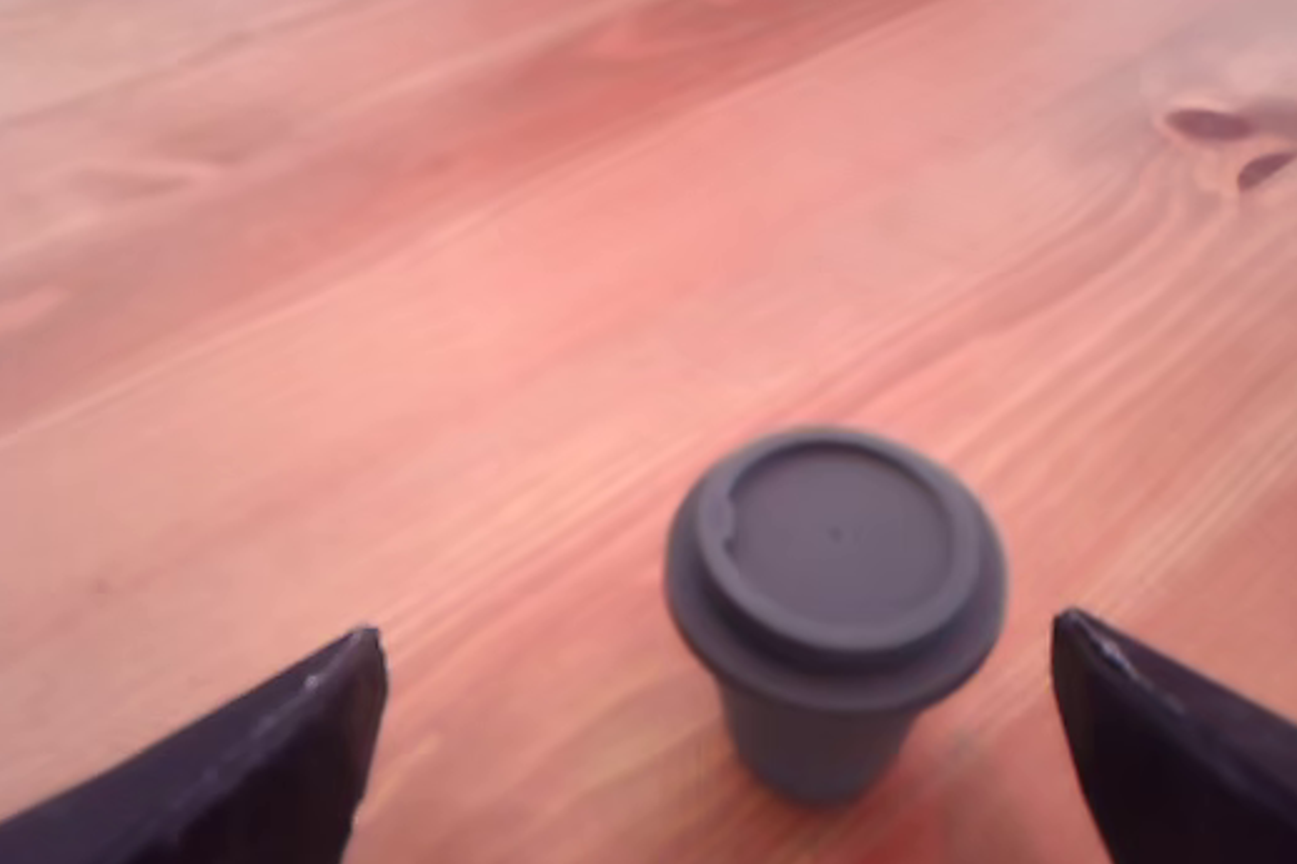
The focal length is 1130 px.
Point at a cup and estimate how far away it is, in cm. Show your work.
Location: (835, 567)
Edge pixels: (699, 484), (938, 700)
Apparent span = √((938 - 699)² + (700 - 484)²) = 322 px
Real span ≈ 3.3 cm
Depth = focal length × real span / apparent span = 1130 × 3.3 / 322 = 11.6 cm
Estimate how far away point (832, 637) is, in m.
0.109
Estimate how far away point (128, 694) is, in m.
0.154
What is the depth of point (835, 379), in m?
0.191
